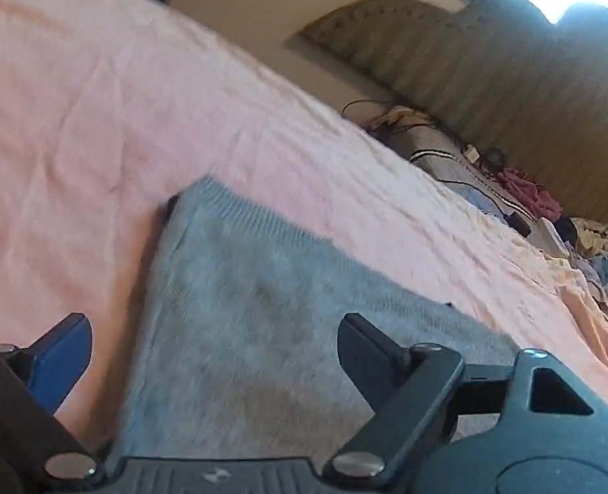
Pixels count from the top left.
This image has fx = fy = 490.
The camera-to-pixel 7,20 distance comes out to 0.377 meters.
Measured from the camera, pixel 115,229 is 0.281 meters away.
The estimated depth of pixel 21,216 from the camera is 0.238 meters.
